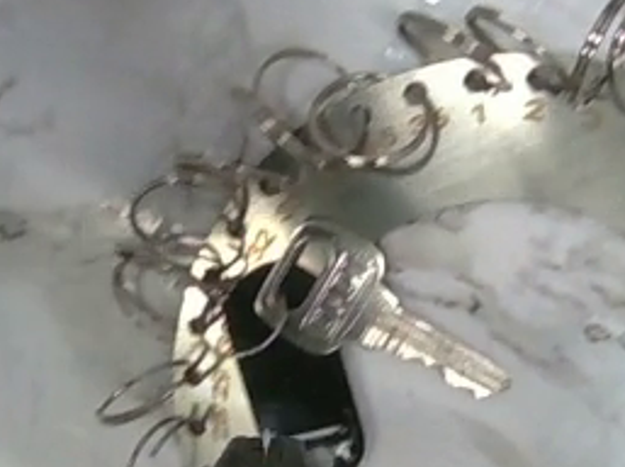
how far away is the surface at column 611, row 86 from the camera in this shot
179mm
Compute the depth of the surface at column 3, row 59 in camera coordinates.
203mm
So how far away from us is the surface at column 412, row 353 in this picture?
196mm
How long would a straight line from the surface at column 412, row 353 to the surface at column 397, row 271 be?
18mm
